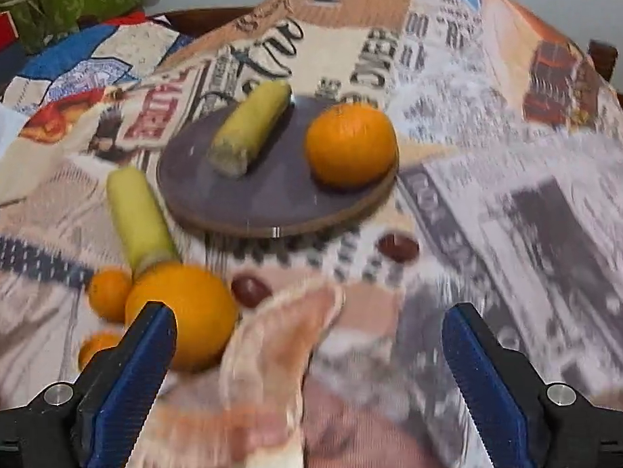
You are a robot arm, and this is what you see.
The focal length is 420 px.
- the corn cob @ <250, 138> width (real): 3.9 centimetres.
- nearest pick (the pomelo peel @ <265, 406>, the round dark plate @ <279, 189>): The pomelo peel.
- the orange @ <351, 145> aperture needed: 6.7 centimetres.
